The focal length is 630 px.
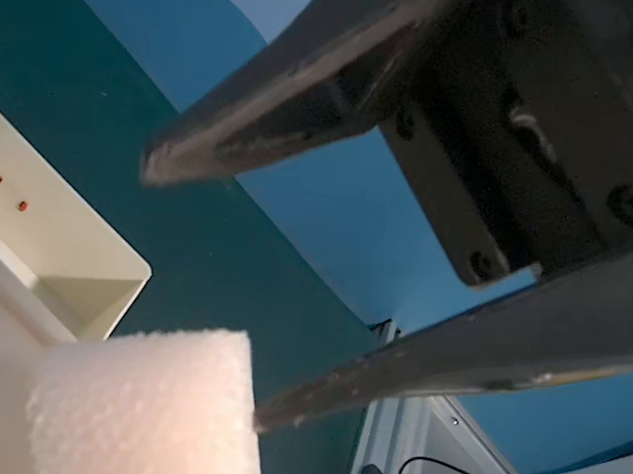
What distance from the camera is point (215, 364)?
3.59 inches

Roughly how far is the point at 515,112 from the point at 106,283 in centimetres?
26.9

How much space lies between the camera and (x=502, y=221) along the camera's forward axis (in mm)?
167

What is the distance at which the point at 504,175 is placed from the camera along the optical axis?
0.163 metres

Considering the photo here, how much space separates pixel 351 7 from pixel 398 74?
0.082 ft

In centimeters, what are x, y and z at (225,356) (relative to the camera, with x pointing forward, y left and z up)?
(9.3, 1.4, -1.7)

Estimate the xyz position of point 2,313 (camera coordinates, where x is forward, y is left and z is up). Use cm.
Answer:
(16.8, 9.3, -2.1)

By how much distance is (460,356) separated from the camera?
0.131 metres

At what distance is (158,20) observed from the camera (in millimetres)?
654

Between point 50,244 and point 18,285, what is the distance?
18.2 centimetres

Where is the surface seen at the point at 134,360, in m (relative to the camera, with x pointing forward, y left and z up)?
(0.089, 0.027, -0.017)

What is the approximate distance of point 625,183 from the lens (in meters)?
0.134

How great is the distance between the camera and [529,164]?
15.7 centimetres

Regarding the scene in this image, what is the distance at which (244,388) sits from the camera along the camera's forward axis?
0.093 meters

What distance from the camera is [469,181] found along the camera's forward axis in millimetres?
165
